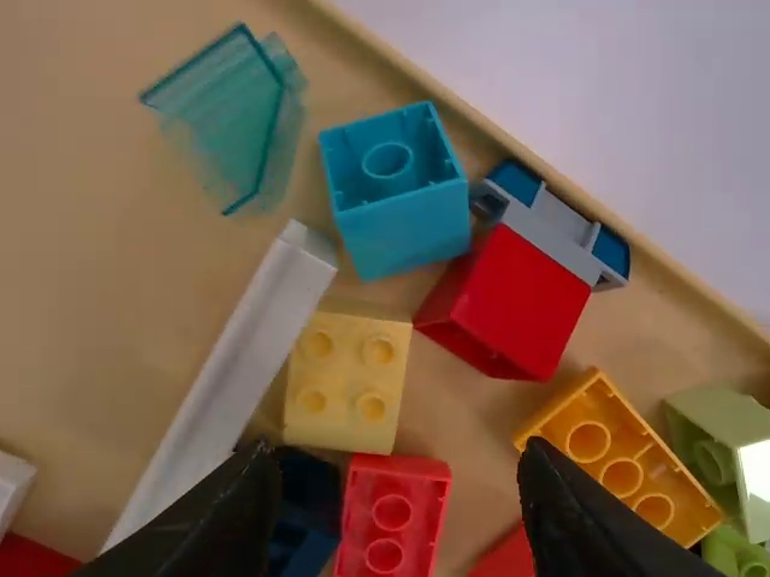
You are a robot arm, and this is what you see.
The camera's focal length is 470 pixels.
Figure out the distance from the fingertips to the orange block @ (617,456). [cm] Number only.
7.9
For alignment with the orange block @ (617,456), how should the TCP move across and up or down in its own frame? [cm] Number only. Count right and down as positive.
[6.5, 3.1]
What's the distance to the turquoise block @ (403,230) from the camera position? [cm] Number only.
11.7
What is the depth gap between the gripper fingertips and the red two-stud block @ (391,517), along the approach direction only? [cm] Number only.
3.1
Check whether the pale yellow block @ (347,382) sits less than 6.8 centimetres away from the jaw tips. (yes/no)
Yes
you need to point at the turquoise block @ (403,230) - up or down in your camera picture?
up
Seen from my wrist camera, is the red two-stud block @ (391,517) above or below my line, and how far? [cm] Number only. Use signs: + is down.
5.6
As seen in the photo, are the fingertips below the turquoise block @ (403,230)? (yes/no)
Yes
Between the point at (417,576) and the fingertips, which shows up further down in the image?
The point at (417,576)
